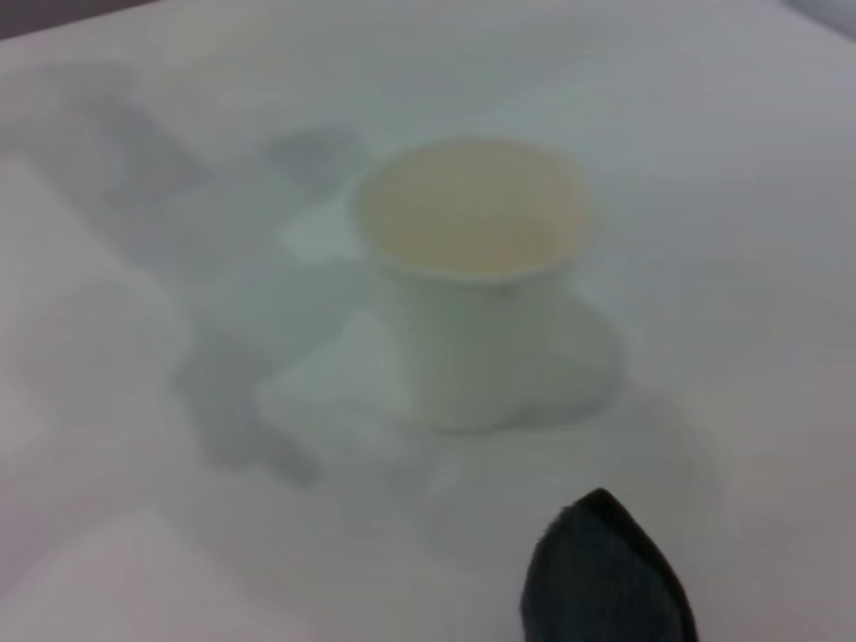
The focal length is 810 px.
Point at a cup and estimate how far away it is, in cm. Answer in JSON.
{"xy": [464, 314], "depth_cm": 24.0}
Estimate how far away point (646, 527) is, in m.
0.269
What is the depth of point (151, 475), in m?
0.290
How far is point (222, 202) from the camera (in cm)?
40.0
